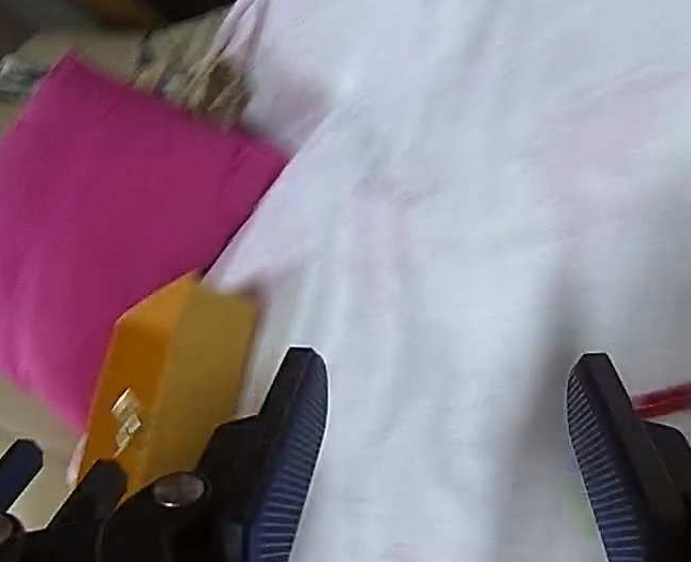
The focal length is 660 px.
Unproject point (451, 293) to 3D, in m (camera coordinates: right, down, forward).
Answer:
(0.055, 0.007, 0.338)

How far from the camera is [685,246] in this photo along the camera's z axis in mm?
227

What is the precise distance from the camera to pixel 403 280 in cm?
37.8

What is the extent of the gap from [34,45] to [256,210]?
74.6cm

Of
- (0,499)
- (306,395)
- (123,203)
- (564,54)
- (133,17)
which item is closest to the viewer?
(306,395)

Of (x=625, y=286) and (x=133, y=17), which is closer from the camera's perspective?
(x=625, y=286)

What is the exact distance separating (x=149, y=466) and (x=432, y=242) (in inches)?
9.33

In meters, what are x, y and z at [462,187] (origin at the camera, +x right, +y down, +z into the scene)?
(0.066, -0.053, 0.367)

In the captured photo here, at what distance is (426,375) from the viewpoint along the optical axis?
0.327 metres

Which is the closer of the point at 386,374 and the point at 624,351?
the point at 624,351

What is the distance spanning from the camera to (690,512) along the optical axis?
73 millimetres

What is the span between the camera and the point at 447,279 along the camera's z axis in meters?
0.347

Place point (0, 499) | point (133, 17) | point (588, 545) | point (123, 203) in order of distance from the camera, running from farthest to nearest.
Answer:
point (133, 17) > point (123, 203) > point (0, 499) > point (588, 545)

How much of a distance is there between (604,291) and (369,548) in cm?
16.2

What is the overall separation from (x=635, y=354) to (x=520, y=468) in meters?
0.065

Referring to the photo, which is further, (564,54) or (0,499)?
(564,54)

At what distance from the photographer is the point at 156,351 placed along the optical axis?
0.631m

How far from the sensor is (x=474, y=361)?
30.3 cm

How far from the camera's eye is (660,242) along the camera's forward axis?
238 mm

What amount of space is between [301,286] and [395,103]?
0.523ft

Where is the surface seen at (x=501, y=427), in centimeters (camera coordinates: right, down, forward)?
(6.4, 6.3, 26.9)

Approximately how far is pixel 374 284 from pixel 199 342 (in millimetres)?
142

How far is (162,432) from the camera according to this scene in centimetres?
42.8
